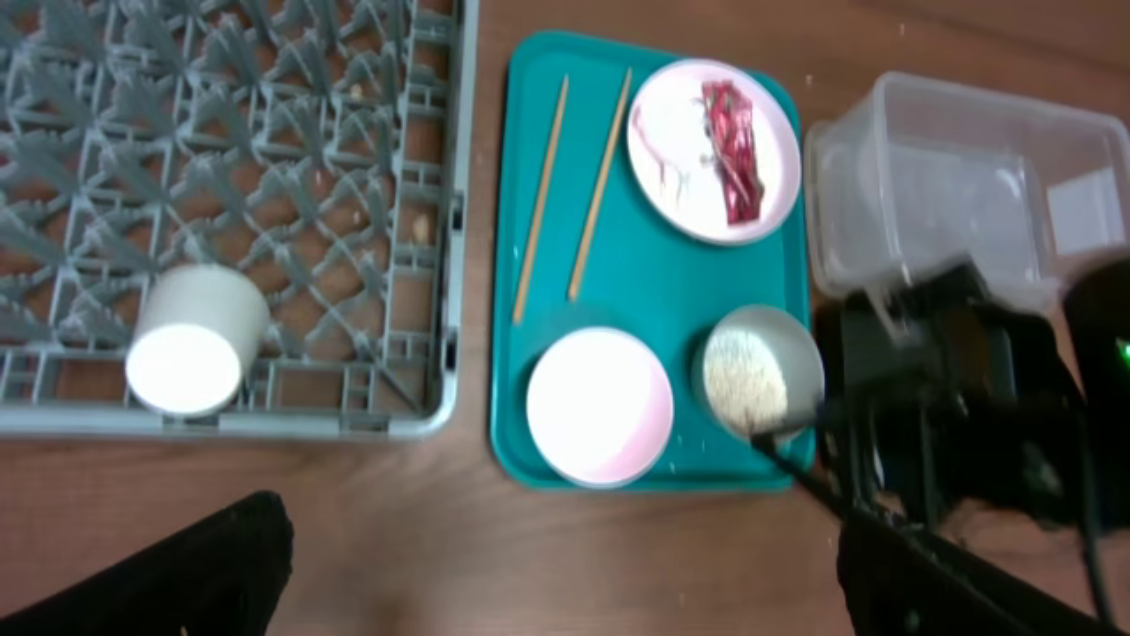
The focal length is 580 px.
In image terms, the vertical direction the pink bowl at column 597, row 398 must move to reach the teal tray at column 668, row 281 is up.
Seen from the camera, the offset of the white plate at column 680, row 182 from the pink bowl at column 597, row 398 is 3.3 inches right, 7.7 inches up and 2.9 inches forward.
